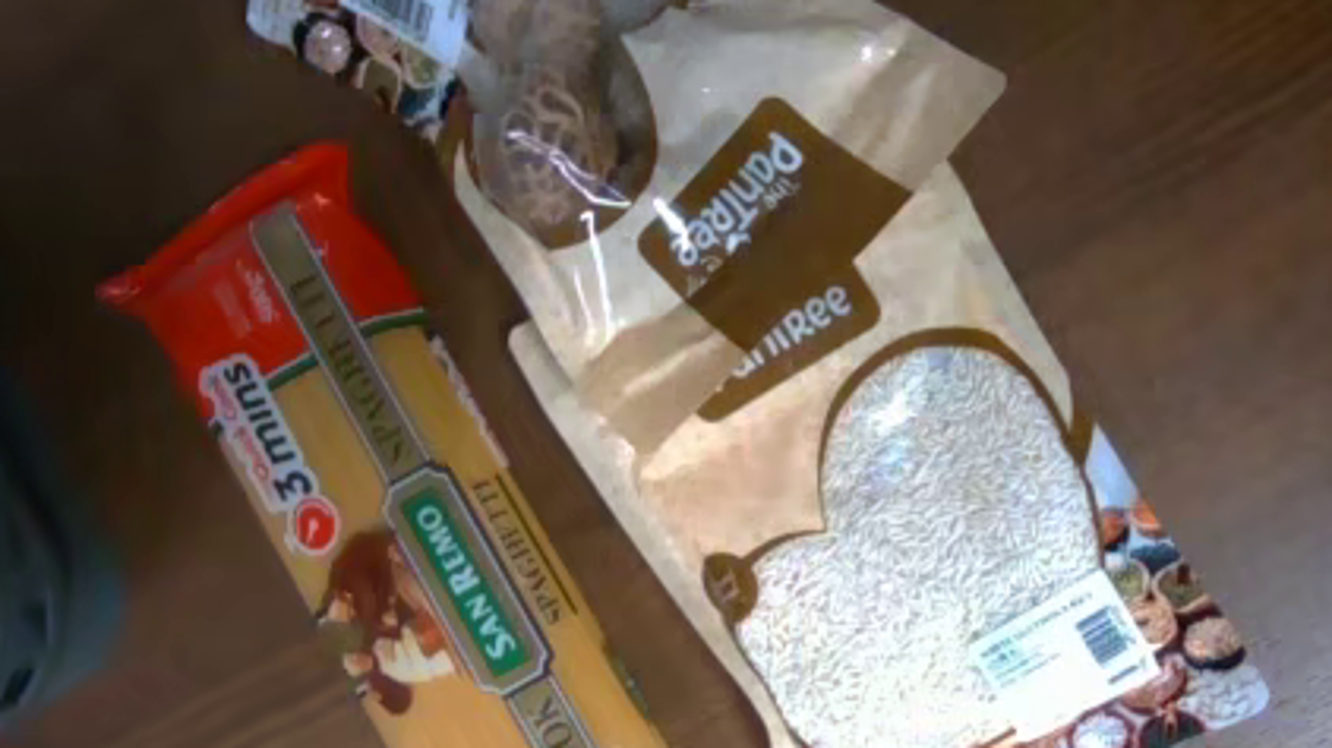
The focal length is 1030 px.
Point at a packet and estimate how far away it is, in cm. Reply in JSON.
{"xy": [273, 295], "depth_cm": 34.2}
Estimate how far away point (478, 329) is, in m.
0.368
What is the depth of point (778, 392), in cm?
34.0
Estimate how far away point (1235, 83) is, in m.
0.333
